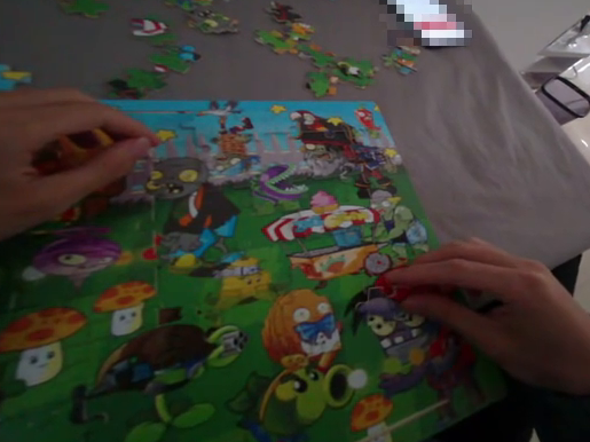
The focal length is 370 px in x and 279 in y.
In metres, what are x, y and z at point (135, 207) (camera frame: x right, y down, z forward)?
(-0.089, -0.015, 0.253)

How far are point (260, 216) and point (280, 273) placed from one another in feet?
0.160

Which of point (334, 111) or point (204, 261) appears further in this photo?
point (334, 111)

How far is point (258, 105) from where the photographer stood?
0.956ft

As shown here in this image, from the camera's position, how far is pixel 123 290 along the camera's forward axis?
238 mm

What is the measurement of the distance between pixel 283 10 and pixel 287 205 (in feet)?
0.875

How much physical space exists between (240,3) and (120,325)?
1.135 feet

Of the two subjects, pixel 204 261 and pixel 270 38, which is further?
pixel 270 38

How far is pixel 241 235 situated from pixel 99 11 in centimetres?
26.0

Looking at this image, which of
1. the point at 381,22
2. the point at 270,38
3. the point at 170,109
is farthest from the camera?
the point at 381,22

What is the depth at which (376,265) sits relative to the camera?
0.261m

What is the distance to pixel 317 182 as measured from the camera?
279 mm

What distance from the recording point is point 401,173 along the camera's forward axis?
290 mm

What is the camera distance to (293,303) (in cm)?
24.6

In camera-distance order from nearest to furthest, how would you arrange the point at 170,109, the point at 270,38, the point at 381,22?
the point at 170,109, the point at 270,38, the point at 381,22

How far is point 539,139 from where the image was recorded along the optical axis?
0.337 metres

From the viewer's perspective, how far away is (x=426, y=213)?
0.935 ft

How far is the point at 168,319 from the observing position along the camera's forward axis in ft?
0.774

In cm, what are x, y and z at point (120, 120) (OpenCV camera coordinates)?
(-8.7, -7.0, 20.7)

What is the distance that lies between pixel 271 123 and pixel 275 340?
0.190m

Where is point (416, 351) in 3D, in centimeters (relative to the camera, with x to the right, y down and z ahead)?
(7.6, 10.4, 24.7)

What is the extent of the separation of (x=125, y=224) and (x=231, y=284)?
0.075 meters
